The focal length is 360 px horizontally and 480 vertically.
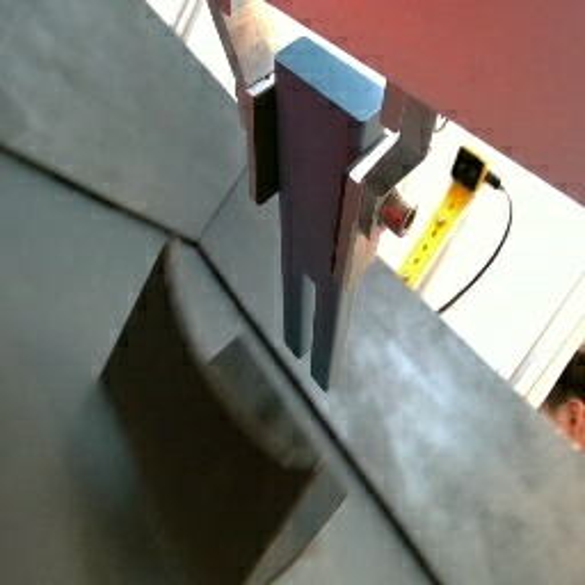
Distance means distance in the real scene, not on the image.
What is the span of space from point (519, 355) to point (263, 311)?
33.8 cm

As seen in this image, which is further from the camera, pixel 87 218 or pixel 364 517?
pixel 87 218

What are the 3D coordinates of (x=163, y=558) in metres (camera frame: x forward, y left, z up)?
(0.156, 0.054, -0.087)

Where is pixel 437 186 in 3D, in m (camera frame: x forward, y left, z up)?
(0.587, -0.251, 0.135)

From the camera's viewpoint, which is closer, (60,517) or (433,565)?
(60,517)

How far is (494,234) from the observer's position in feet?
1.760

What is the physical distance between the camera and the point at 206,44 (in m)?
0.886

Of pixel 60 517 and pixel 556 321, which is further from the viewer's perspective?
pixel 556 321

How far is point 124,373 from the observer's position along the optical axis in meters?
0.195

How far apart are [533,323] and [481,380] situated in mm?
134

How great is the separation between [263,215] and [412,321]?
0.774 feet

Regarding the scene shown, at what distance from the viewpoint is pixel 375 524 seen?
310 mm

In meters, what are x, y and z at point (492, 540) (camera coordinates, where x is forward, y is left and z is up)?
(0.321, -0.187, -0.167)

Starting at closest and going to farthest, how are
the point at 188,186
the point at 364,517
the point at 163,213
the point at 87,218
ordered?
the point at 364,517, the point at 87,218, the point at 163,213, the point at 188,186

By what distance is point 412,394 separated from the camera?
1.286 ft

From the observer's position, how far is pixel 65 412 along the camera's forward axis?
17.3 centimetres

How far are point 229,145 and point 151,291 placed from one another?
40.8cm

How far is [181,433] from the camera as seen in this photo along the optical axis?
0.169 m

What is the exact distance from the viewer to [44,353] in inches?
7.44

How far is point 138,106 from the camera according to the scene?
16.37 inches

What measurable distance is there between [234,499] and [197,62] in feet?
1.578

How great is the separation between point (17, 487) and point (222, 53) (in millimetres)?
881

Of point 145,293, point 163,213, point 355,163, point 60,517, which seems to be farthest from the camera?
point 163,213
